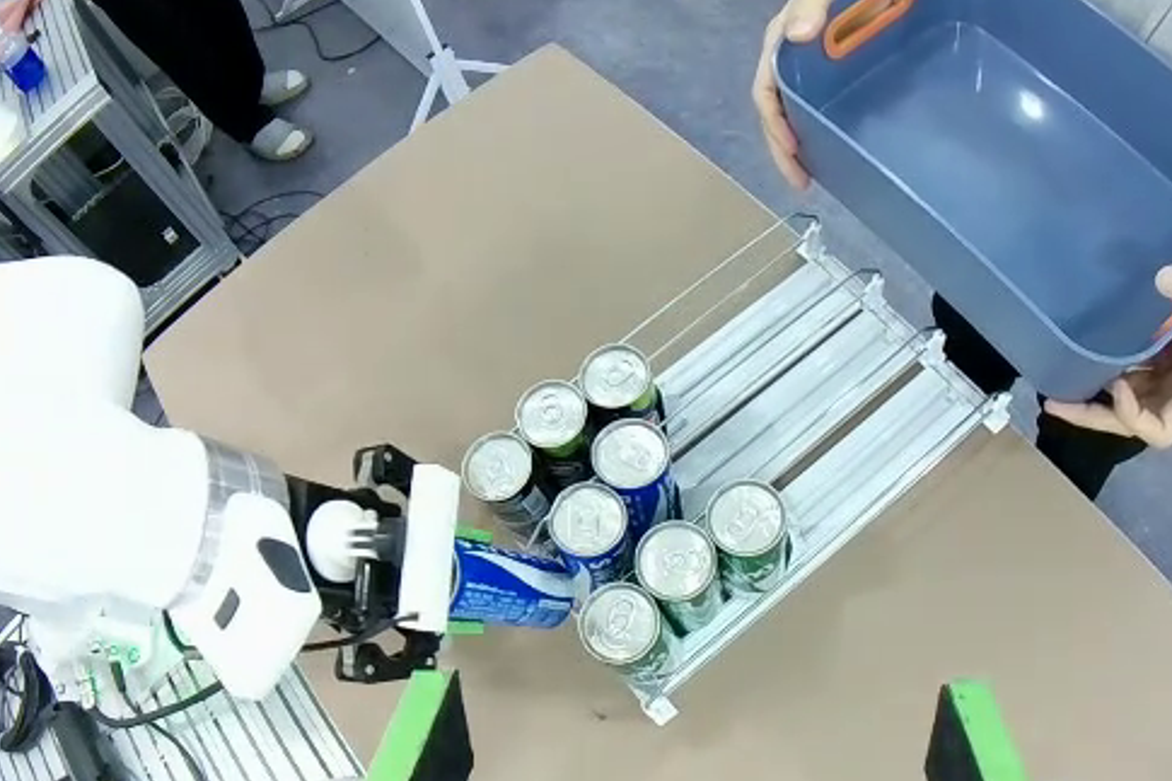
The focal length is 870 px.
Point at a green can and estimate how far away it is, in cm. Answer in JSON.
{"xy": [624, 637], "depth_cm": 53.0}
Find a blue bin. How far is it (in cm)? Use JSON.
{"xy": [1006, 136], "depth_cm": 55.8}
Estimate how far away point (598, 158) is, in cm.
85.4
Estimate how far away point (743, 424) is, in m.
0.721
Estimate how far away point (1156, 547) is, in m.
1.536
